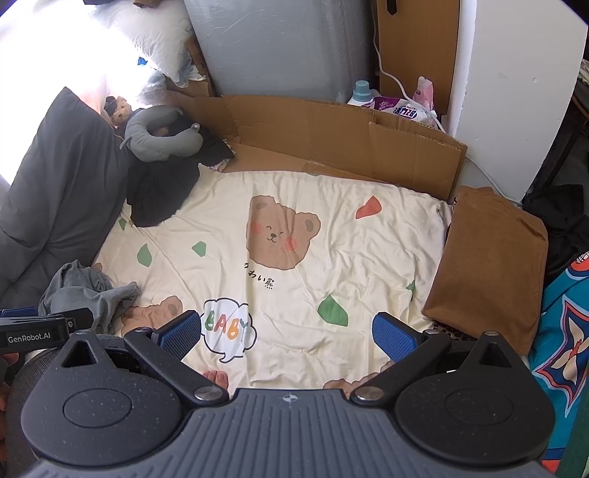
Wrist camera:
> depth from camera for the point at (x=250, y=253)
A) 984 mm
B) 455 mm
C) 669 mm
C
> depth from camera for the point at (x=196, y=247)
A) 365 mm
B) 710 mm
B
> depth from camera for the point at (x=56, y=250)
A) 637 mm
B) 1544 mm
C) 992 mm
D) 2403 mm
A
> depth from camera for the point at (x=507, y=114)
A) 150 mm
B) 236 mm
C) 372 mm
C
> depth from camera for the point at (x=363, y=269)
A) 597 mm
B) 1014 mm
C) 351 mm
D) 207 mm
A
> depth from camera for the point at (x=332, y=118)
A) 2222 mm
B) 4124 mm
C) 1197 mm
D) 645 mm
D
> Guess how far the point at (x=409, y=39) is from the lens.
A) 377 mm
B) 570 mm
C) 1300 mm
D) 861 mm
B
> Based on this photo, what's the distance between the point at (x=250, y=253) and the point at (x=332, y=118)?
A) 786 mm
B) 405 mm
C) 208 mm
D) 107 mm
B
